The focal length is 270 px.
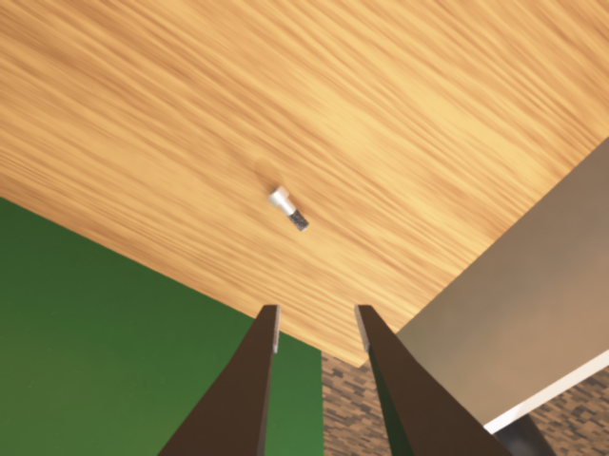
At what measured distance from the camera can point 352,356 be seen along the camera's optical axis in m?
0.439

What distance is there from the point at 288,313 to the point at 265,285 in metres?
0.060

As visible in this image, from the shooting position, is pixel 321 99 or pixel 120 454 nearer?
pixel 321 99

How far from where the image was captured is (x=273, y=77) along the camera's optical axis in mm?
272

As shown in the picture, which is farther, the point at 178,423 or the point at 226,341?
the point at 226,341

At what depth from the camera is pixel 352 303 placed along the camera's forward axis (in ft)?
1.285

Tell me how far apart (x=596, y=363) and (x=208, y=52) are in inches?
20.08

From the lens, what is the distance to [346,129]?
0.953 feet

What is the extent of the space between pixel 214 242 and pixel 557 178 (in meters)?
0.418

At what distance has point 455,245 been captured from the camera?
1.133 ft

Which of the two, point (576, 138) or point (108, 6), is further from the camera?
point (576, 138)

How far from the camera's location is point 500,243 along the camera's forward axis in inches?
17.42

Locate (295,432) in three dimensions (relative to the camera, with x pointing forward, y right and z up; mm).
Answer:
(436, -15, -335)

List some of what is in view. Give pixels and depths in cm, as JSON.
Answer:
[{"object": "bolt", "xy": [286, 207], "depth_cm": 31.0}]

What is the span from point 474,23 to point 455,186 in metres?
0.157

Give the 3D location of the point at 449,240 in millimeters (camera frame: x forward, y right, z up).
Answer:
(343, 186, -16)

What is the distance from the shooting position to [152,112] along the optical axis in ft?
0.952

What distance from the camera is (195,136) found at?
0.981 ft
